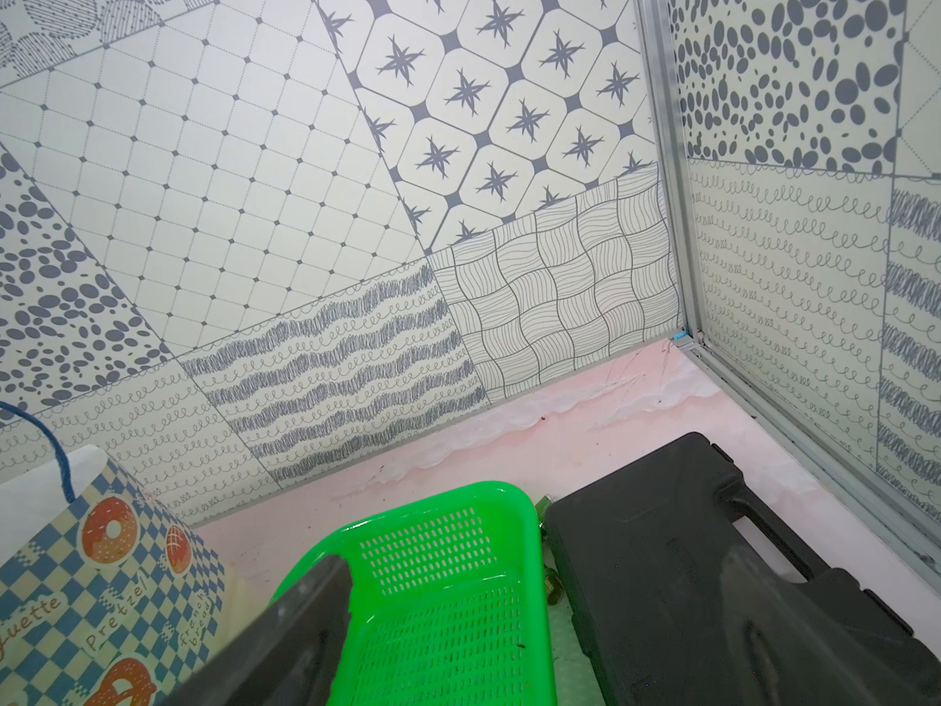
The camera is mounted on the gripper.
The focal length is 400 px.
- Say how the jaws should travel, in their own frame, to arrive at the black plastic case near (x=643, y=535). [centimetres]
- right by 9.6 centimetres, down by 20.2 centimetres and forward by 17.6 centimetres
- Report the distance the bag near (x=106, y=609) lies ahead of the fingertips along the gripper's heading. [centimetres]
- 10.5 centimetres
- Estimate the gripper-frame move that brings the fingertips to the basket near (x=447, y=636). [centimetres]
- left by 8.3 centimetres, down by 32.4 centimetres and forward by 16.5 centimetres
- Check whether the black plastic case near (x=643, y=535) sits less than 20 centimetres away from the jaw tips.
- no
